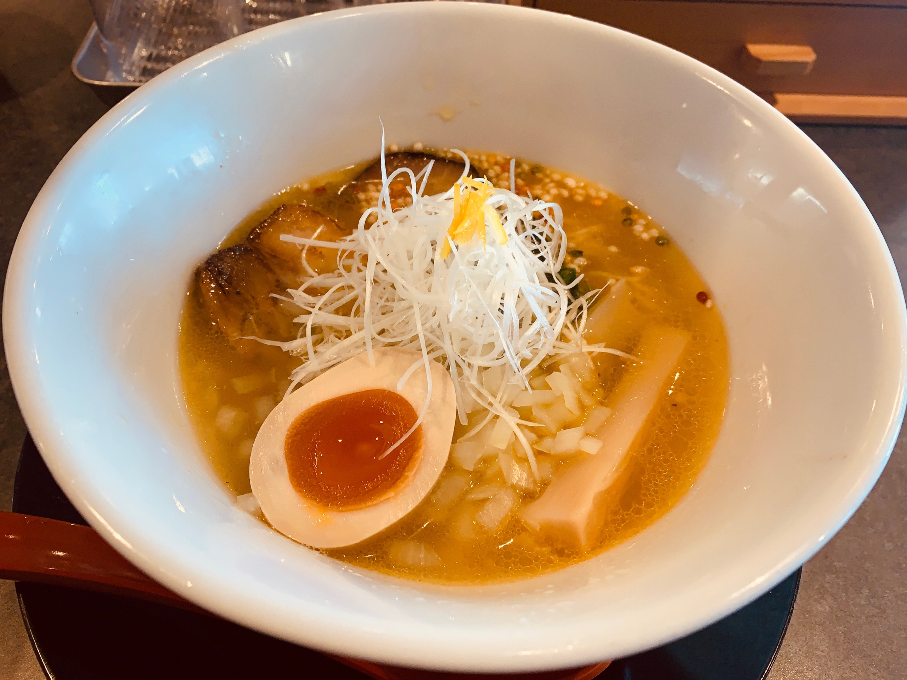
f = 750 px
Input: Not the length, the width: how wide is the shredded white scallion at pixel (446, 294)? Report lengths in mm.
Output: 78 mm
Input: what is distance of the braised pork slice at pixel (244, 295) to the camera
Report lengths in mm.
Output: 199 mm
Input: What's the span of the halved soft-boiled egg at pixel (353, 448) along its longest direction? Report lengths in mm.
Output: 54 mm
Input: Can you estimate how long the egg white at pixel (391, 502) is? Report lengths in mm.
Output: 53 mm
